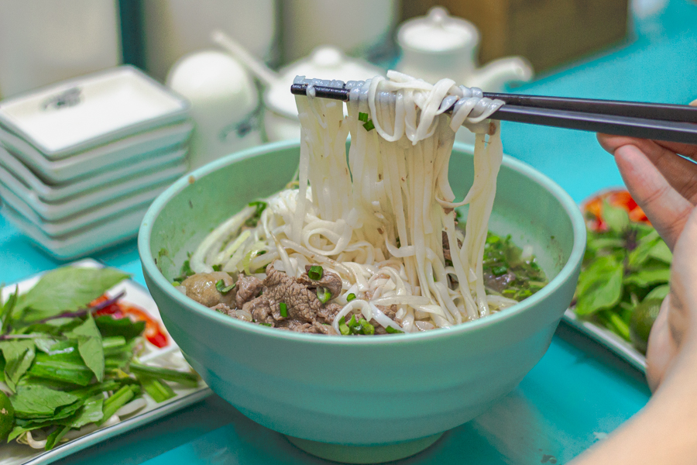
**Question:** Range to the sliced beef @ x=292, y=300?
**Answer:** 45.1 centimetres

